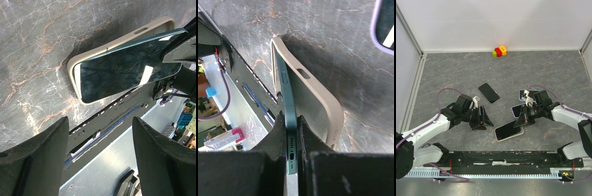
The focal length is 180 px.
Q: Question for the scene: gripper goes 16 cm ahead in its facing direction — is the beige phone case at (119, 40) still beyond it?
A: Nope.
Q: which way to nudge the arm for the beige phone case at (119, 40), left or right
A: Right.
